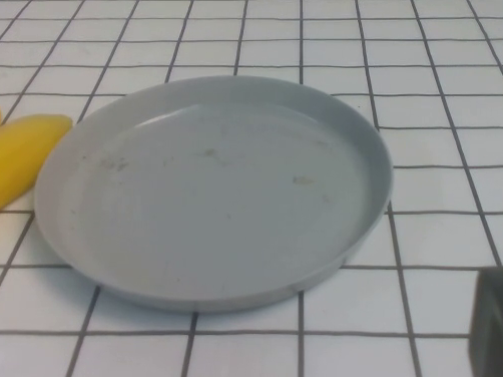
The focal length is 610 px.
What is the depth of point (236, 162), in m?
0.377
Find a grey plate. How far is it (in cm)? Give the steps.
Pixel: (216, 193)
Edges: (35, 193), (389, 193)
Apparent size = 389 - 35 = 354 px
True size ≈ 19.2 cm
Depth = focal length * true size / apparent size = 610 * 19.2 / 354 = 33.1 cm
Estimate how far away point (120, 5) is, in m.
0.568
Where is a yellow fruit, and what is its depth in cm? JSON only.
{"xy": [9, 155], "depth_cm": 34.8}
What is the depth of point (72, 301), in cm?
29.8
